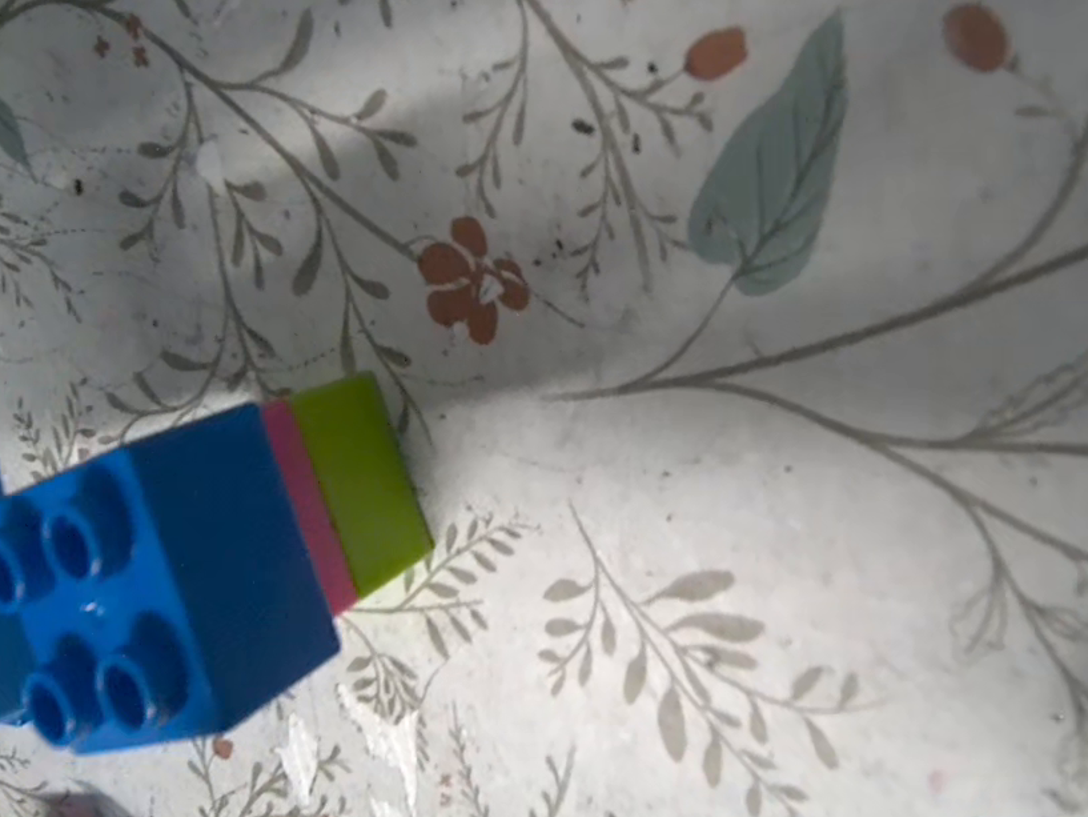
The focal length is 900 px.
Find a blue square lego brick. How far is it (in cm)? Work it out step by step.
Position in the image: (155, 575)
Edge pixels: (102, 456), (200, 733)
Apparent size = sqrt((200 - 102)^2 + (733 - 456)^2) = 294 px
True size: about 3.1 cm
Distance = focal length * true size / apparent size = 900 * 3.1 / 294 = 9.5 cm
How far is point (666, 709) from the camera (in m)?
0.139
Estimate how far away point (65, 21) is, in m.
0.172
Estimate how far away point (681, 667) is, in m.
0.136
